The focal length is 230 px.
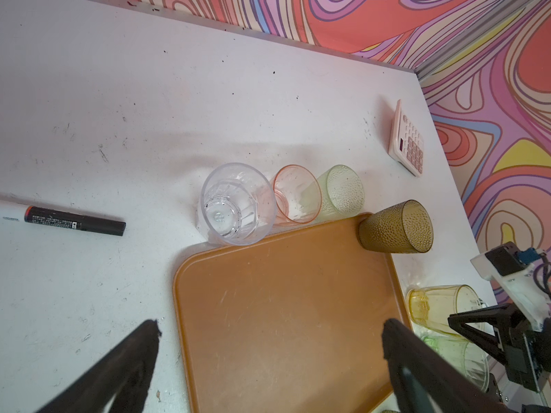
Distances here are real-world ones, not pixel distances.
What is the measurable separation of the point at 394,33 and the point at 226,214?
1.944ft

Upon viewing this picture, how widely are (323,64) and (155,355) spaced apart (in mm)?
553

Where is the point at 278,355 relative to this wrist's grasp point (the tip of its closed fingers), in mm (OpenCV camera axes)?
(7, 135, 216)

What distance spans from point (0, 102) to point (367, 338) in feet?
1.821

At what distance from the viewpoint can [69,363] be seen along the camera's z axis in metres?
0.218

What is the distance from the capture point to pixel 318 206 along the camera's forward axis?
305 mm

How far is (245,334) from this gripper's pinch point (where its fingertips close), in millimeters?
229

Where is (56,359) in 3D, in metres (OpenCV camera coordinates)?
(-0.206, 0.135, 0.214)

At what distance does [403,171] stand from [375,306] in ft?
0.990

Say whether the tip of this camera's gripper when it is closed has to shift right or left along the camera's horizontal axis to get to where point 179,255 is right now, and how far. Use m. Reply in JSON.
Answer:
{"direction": "left", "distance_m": 0.115}

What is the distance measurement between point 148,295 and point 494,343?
460 millimetres

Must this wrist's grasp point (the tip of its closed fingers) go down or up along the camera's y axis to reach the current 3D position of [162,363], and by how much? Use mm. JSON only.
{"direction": "down", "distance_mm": 111}

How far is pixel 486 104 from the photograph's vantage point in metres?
0.626

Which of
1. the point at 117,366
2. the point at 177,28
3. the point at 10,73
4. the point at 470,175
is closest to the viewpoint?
the point at 117,366

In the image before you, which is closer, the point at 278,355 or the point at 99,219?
the point at 99,219

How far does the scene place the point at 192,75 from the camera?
34.5cm

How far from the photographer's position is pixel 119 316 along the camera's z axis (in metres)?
0.242

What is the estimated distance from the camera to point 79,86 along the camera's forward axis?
27.0cm

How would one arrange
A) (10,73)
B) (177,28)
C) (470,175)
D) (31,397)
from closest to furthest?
1. (31,397)
2. (10,73)
3. (177,28)
4. (470,175)

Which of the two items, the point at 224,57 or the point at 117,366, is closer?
the point at 117,366

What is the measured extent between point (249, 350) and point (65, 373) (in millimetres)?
185

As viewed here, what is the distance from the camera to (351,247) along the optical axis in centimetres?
41.4

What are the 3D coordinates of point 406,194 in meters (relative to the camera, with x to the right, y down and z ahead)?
(0.298, -0.026, 0.534)

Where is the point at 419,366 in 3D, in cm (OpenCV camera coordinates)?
(4.5, 4.7, 7.3)

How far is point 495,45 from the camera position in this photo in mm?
594

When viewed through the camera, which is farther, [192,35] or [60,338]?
[192,35]

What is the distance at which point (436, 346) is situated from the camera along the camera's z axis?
0.447 metres
